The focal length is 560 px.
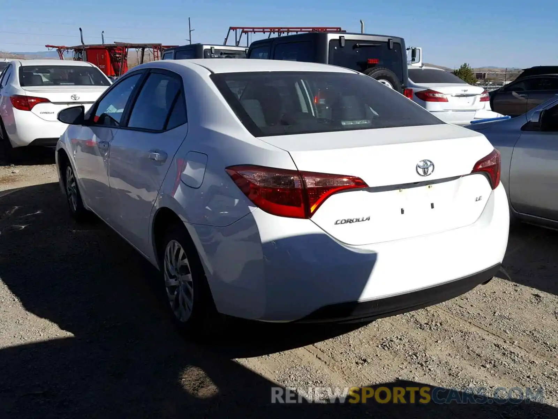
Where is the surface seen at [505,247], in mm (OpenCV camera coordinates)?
(1277, 213, 3125)

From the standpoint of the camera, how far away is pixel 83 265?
4.57m

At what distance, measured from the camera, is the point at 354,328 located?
11.3 feet

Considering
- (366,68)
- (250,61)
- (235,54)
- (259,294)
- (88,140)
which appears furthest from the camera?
(235,54)

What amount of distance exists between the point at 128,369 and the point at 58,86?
6.84m

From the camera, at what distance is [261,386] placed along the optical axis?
284 centimetres

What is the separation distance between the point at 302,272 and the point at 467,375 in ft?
3.61

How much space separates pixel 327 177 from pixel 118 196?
200 centimetres

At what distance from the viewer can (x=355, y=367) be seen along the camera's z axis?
9.81 ft

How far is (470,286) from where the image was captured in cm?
294

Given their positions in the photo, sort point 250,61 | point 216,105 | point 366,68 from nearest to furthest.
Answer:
1. point 216,105
2. point 250,61
3. point 366,68

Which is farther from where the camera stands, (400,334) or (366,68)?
(366,68)

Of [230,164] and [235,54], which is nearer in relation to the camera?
[230,164]

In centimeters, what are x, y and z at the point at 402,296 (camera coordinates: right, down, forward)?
(60, 42, 269)

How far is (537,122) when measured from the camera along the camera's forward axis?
15.6 ft

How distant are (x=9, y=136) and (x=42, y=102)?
858mm

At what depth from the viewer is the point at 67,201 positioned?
247 inches

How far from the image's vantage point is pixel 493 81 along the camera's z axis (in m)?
44.4

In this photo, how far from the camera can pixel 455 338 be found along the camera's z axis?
3279mm

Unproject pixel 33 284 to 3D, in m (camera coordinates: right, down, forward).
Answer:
(-1.86, 0.57, 4.21)

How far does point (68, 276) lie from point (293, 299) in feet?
8.10

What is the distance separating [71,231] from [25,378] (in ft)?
8.93

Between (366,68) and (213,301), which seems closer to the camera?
(213,301)
